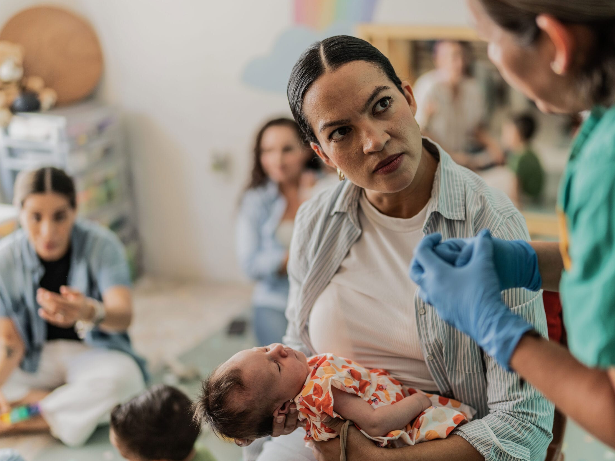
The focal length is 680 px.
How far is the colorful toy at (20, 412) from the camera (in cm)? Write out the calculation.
Edge pixels: (0, 419), (39, 407)
True span ≈ 14.7 cm
Apparent span = √((39 − 0)² + (419 − 407)²) = 41 px
Distance = focal length × true span ÷ apparent span = 680 × 14.7 ÷ 41 = 243.8 cm
